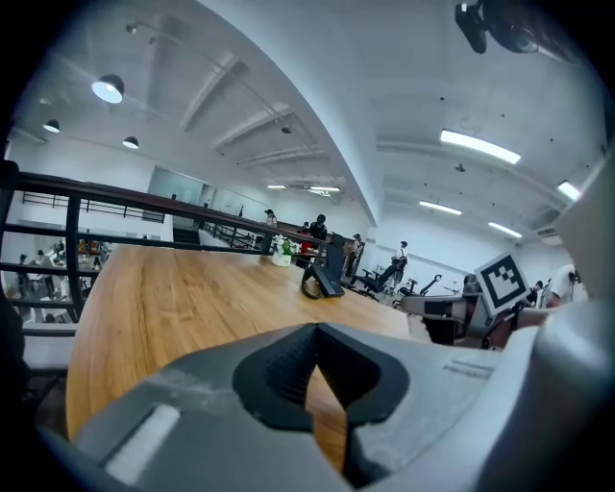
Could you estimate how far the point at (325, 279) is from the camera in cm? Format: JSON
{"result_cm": 65.3}
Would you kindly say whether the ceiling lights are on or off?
The ceiling lights are on.
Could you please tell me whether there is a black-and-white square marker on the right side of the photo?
Yes, there is.
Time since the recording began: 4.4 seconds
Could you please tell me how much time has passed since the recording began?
4.4 seconds have passed since the recording began.
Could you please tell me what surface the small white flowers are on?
A wooden tabletop.
